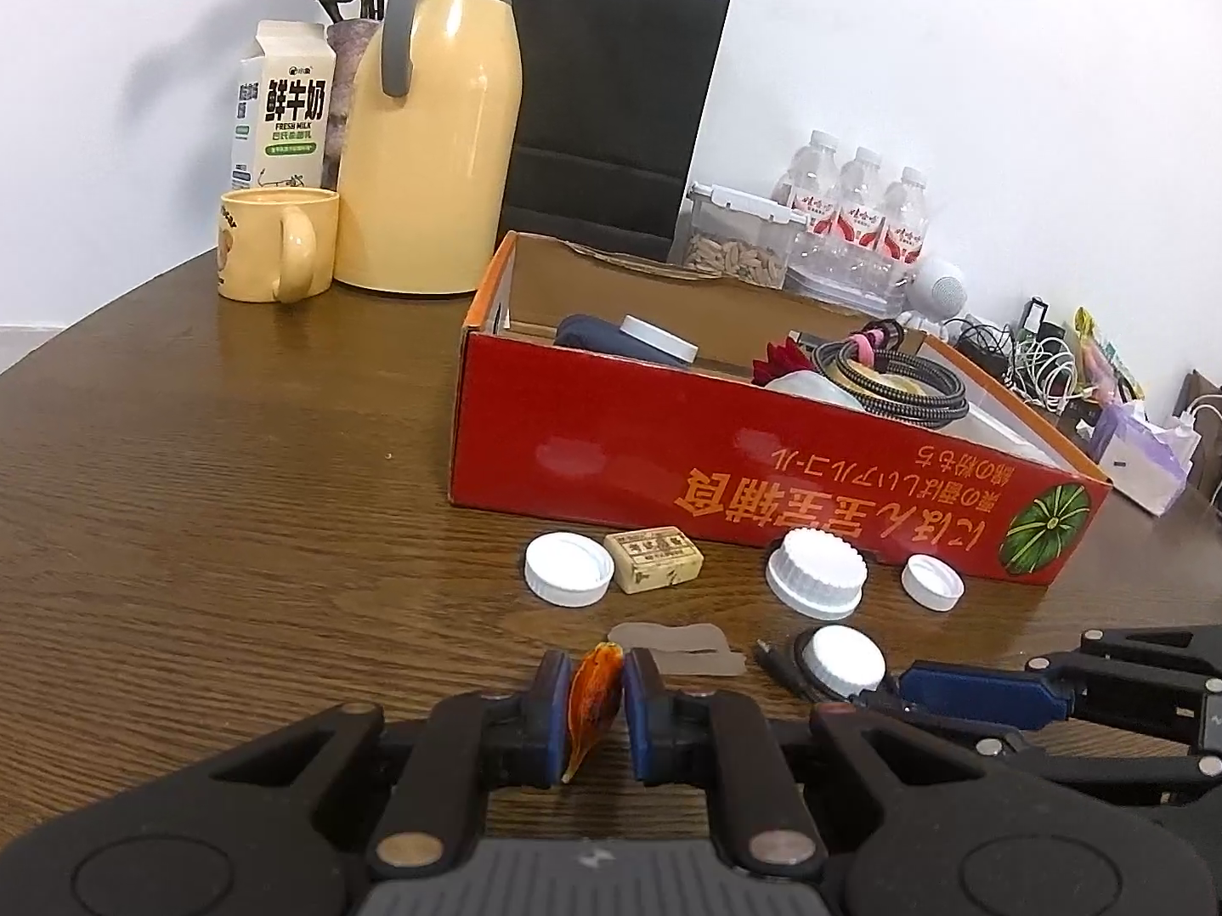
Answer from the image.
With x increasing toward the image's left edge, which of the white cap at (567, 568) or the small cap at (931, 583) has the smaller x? the small cap
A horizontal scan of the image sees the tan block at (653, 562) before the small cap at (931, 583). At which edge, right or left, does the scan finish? right
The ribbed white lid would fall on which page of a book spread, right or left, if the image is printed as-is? right
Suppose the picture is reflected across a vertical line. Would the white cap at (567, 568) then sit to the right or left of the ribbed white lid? right
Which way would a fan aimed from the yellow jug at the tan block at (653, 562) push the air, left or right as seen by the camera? right
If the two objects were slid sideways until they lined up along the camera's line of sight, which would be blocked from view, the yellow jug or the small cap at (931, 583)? the yellow jug
